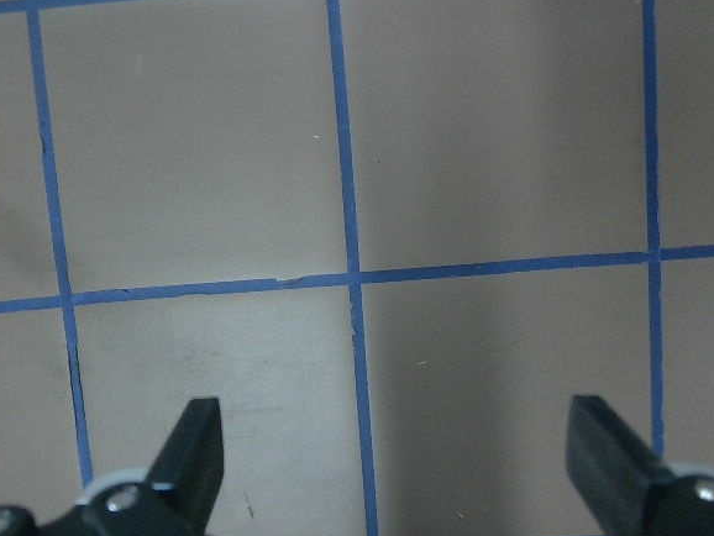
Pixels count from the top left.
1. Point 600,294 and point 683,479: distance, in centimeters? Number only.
38.7
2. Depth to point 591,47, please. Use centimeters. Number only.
44.7
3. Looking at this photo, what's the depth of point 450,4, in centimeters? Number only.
44.6
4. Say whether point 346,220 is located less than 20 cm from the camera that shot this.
No
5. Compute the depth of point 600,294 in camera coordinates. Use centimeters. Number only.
46.6
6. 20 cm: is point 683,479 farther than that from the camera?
No
